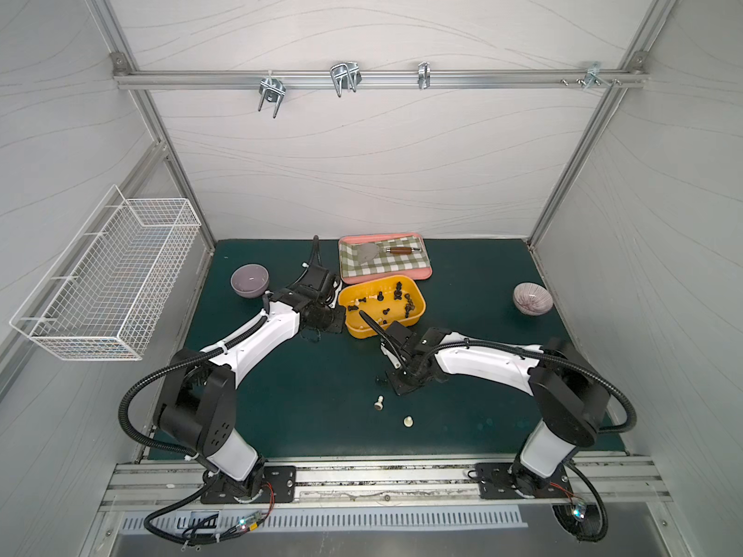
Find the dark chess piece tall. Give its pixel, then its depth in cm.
(409, 305), 105.1 cm
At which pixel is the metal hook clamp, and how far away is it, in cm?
(424, 79), 79.1 cm
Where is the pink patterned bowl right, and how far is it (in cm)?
(530, 298), 106.0 cm
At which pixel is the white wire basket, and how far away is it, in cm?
(104, 294), 69.6 cm
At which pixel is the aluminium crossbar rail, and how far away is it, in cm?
(124, 79), 78.1 cm
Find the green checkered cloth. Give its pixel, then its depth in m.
(381, 262), 1.170 m
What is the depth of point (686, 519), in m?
0.717
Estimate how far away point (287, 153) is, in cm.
100.1
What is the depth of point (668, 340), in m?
0.741
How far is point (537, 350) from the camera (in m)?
0.508
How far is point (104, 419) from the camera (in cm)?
75.1
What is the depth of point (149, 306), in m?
0.625
